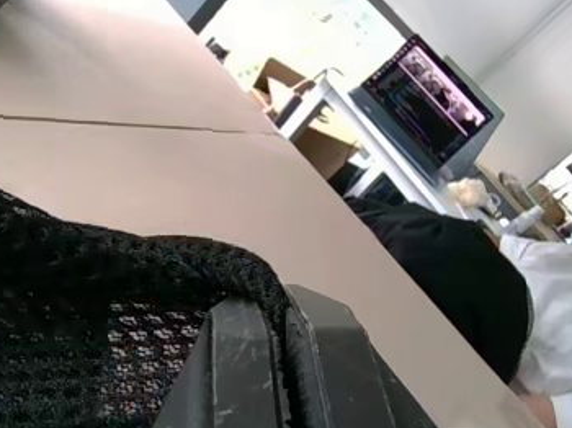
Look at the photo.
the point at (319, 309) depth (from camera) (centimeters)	8
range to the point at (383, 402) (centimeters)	7
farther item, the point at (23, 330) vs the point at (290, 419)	point at (23, 330)
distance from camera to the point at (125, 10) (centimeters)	59
